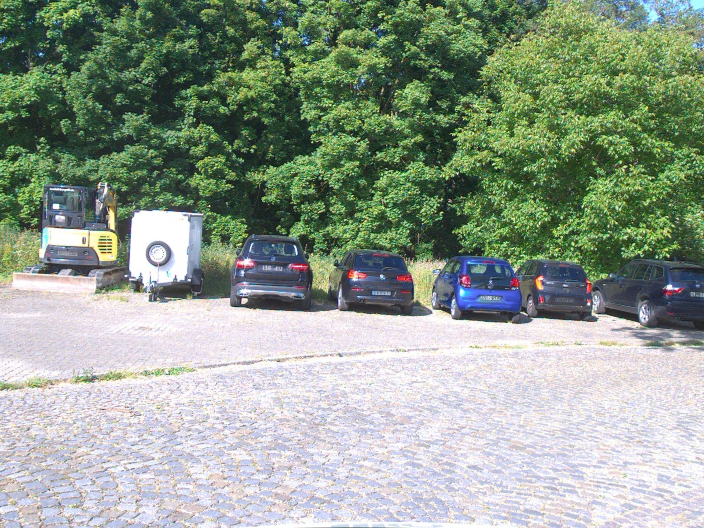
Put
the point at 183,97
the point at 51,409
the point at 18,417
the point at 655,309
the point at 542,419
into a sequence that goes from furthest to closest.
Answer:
the point at 183,97
the point at 655,309
the point at 542,419
the point at 51,409
the point at 18,417

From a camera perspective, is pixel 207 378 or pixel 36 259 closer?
pixel 207 378

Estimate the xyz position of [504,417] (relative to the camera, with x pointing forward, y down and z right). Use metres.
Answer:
(6.80, 1.40, 1.46)

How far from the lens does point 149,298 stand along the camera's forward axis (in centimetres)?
1632

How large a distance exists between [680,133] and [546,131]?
5282 millimetres

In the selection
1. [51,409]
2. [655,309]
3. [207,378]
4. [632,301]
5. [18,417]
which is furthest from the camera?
[632,301]

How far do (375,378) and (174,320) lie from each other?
6147 mm

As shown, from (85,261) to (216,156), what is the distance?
37.1ft

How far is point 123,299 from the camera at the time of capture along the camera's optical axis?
15.9 m

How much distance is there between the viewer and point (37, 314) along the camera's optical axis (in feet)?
42.9

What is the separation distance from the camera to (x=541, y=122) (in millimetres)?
25126

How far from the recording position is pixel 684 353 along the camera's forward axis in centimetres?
1296

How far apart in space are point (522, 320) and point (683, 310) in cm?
424

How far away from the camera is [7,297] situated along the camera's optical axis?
48.7 ft

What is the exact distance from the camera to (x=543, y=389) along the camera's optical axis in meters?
8.50

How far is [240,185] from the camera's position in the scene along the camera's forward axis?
99.7 ft

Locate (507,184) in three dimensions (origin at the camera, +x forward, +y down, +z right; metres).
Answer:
(27.57, -2.93, 6.04)

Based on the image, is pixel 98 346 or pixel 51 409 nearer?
pixel 51 409

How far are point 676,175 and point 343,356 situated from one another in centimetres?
1909

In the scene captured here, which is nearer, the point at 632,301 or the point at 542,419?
the point at 542,419

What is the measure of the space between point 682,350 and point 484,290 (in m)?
4.59

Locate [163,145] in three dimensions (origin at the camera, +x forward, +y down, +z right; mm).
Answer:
(27591, -4402, -7331)

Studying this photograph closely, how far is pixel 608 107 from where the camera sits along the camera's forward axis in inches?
987
